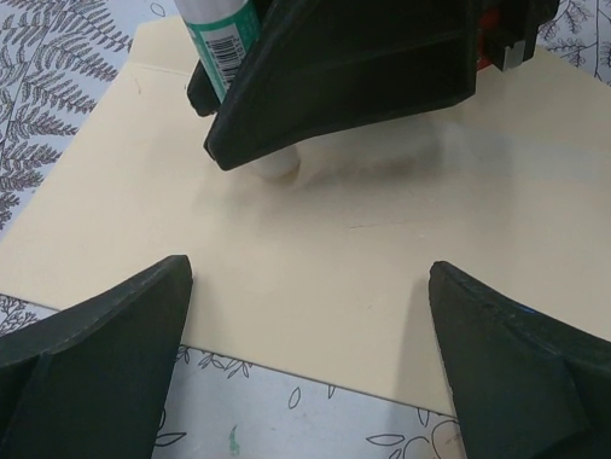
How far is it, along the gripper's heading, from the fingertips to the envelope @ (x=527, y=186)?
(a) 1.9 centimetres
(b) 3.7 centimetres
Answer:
b
